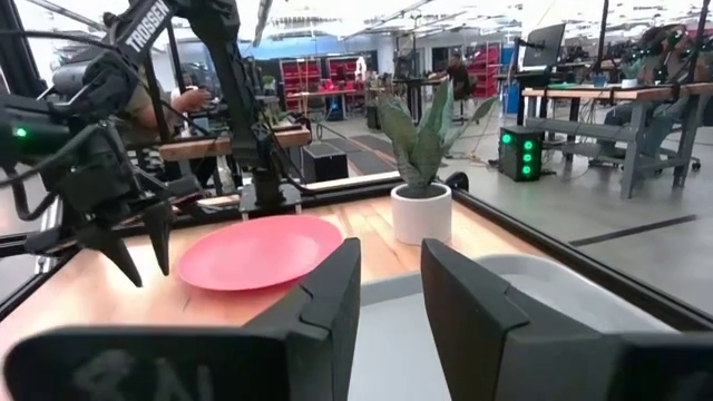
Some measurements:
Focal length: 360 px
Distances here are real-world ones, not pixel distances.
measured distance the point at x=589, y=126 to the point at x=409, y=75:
2.5m.
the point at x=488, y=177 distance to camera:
3.8m.
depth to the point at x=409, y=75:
5.1m.
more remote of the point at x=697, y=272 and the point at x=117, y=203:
The point at x=697, y=272.
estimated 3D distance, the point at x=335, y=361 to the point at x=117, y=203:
0.4m.
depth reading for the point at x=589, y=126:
3.3m.
